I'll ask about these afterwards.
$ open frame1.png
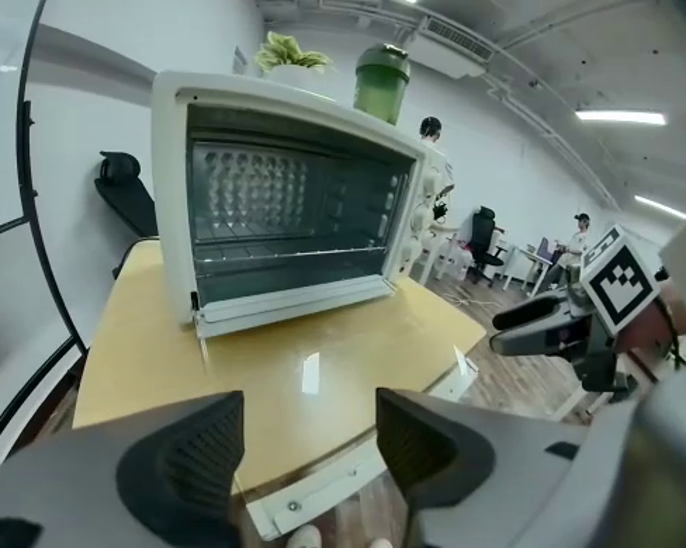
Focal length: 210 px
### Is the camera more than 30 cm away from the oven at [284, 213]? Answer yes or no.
yes

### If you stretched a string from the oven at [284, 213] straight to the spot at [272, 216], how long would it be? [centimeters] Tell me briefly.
About 2.8 cm, straight-line.

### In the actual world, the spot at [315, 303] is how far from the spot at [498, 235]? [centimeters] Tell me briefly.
Close to 397.7 cm.

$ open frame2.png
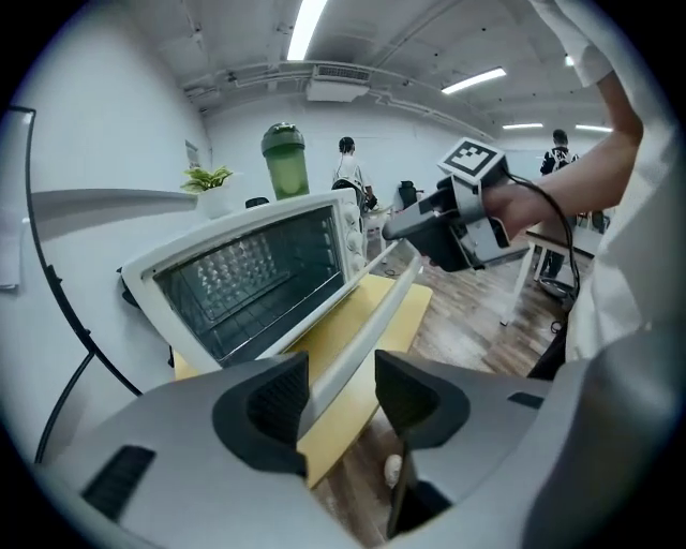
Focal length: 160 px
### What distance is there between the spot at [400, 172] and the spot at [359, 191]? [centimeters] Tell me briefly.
I get 234.0 cm.

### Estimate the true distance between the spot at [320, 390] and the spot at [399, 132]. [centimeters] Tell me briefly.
433.7 cm

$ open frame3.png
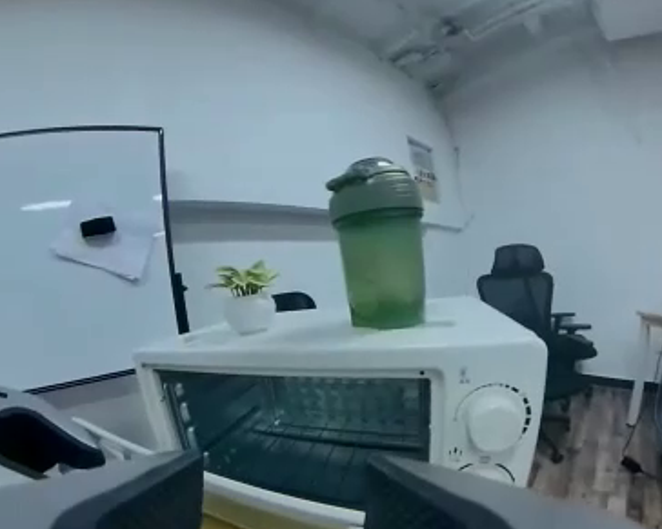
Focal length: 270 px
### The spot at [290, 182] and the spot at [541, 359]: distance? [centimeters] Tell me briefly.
It's about 146.0 cm.

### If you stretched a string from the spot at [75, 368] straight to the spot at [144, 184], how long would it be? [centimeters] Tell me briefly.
Close to 67.7 cm.

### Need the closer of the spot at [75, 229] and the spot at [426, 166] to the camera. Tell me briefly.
Closer: the spot at [75, 229]

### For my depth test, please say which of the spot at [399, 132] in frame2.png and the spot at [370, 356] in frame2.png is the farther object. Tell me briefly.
The spot at [399, 132] in frame2.png sits farther back.

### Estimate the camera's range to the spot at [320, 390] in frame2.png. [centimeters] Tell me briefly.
I'd say 9.0 cm.

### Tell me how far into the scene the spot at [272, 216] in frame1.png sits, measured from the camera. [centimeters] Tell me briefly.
That's 46.4 cm.

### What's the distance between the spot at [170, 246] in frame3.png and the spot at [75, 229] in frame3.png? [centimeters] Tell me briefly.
It comes to 32.9 cm.

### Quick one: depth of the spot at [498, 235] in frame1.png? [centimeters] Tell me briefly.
The spot at [498, 235] in frame1.png sits about 320.5 cm away.

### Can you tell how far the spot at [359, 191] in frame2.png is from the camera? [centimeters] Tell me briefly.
That's 162.0 cm.

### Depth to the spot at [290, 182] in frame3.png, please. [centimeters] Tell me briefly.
It's roughly 148.0 cm from the lens.

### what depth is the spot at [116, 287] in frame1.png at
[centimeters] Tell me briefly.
23.5 cm, roughly.

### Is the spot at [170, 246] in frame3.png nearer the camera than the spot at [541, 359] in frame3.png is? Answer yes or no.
no

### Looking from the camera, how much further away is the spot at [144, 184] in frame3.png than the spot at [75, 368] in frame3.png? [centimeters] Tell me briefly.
Around 24.2 cm, I think.

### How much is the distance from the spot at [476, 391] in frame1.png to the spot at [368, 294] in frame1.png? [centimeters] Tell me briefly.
About 132.2 cm apart.

